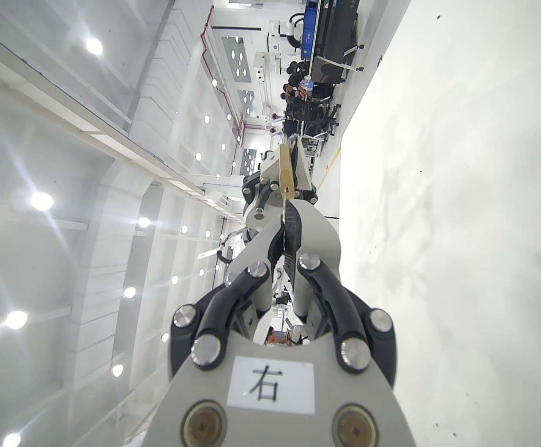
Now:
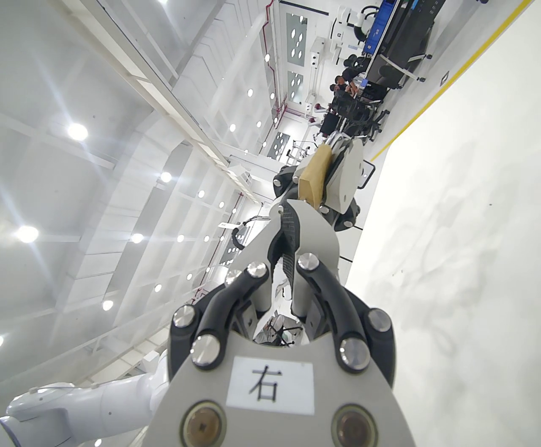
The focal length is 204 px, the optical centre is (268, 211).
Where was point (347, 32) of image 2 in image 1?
[282, 42]
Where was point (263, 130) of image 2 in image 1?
[229, 150]
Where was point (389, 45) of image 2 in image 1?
[322, 45]
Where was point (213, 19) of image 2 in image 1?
[152, 58]
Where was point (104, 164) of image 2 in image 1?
[77, 226]
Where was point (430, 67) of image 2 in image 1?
[365, 56]
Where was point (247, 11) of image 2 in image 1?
[184, 45]
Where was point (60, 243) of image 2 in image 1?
[51, 319]
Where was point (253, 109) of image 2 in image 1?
[214, 133]
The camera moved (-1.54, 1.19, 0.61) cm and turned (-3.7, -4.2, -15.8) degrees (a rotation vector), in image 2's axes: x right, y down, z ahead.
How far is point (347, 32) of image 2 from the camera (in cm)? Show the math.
Same point in image 1: (282, 42)
Lens distortion: too large to triangulate
Depth by eye ≈ 310.6 cm
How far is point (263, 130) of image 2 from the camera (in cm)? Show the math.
Same point in image 1: (229, 150)
Lens distortion: small
Without the rotation = (229, 150) rotated by (3.7, 4.2, 15.8) degrees = (263, 130)
Disparity in x = 263 - 263 = 0 px, too small to triangulate
Depth by eye ≈ 616.2 cm
